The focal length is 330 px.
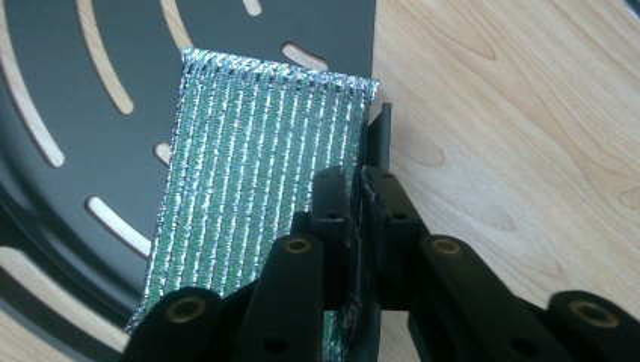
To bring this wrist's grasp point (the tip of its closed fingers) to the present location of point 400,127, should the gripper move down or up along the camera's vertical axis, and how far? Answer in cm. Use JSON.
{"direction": "up", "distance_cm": 3.4}

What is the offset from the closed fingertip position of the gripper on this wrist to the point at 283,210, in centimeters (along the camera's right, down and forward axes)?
(-2.3, 0.5, 1.3)

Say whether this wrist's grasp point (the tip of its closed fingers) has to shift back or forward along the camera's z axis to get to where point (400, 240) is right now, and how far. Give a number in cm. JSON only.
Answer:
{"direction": "back", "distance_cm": 3.7}

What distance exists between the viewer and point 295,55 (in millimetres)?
168

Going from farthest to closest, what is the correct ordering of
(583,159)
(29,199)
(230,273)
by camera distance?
(583,159) > (29,199) > (230,273)

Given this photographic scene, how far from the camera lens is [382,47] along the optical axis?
17.2 centimetres

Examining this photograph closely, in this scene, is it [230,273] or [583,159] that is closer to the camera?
[230,273]

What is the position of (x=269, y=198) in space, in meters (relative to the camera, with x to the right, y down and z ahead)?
(-0.019, 0.007, 0.126)

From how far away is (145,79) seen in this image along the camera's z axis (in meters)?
0.162

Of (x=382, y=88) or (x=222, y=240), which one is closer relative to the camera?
(x=222, y=240)

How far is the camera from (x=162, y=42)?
0.164m

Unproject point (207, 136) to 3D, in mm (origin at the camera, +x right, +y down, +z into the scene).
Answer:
(-44, -17, 128)

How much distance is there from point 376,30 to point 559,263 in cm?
15.4

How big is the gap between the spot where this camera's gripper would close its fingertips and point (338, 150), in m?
0.025

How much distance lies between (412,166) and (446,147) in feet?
0.068

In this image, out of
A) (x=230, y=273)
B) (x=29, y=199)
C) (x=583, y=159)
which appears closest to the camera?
(x=230, y=273)

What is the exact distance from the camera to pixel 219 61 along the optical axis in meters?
0.132

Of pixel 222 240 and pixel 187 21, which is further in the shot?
pixel 187 21

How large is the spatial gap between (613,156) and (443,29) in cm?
11.5

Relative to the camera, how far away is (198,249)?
0.123 m

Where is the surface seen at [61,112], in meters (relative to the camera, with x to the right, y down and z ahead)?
(-0.125, -0.033, 0.158)

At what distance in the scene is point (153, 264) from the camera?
123 mm

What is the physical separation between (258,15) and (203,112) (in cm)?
7.1

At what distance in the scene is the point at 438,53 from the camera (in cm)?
17.4

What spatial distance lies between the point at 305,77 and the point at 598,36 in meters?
0.172

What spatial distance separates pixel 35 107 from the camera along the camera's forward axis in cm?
15.7
